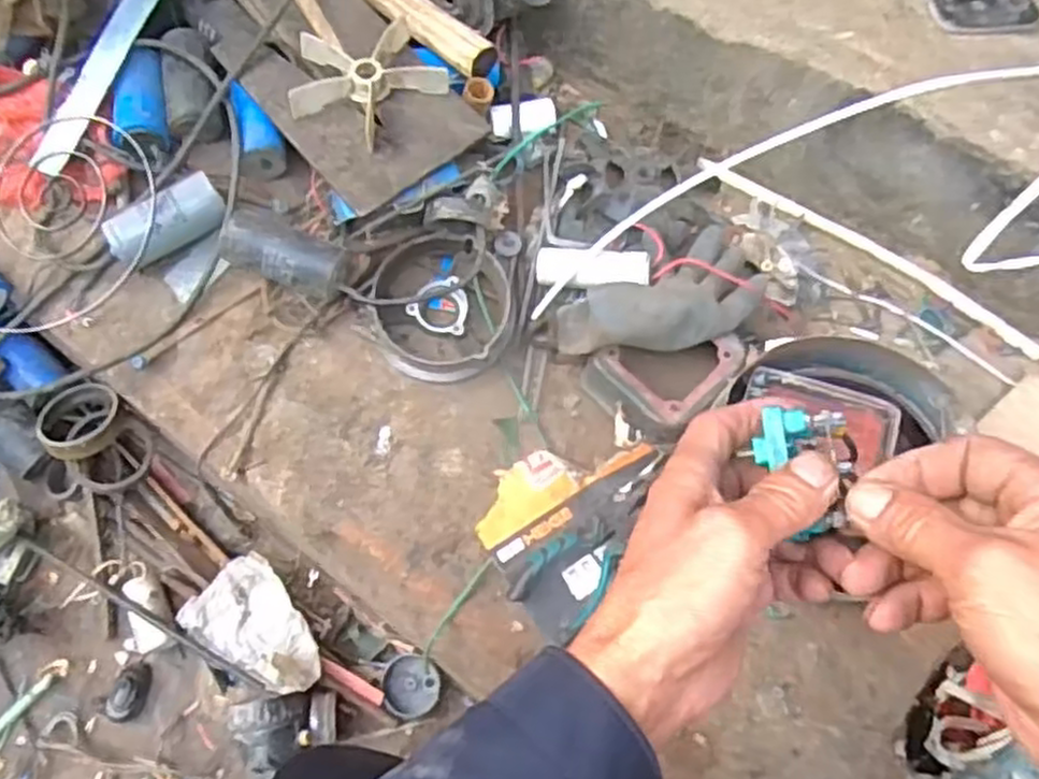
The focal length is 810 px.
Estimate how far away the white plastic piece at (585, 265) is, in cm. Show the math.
Edges: (534, 266), (650, 272)
Physical size ≈ 10.2 cm
Size in pixels = √((650 - 534)² + (272 - 266)²) = 116 px
Distance = focal length × physical size / size in pixels = 810 × 10.2 / 116 = 71.2 cm
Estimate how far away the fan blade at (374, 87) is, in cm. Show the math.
Edges: (287, 92), (450, 91)
Physical size ≈ 14.6 cm
Size in pixels = √((450 - 287)² + (92 - 91)²) = 163 px
Distance = focal length × physical size / size in pixels = 810 × 14.6 / 163 = 72.6 cm
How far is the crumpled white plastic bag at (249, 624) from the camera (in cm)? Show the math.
Edges: (212, 580), (315, 683)
Physical size ≈ 13.5 cm
Size in pixels = √((315 - 212)² + (683 - 580)²) = 146 px
Distance = focal length × physical size / size in pixels = 810 × 13.5 / 146 = 74.9 cm
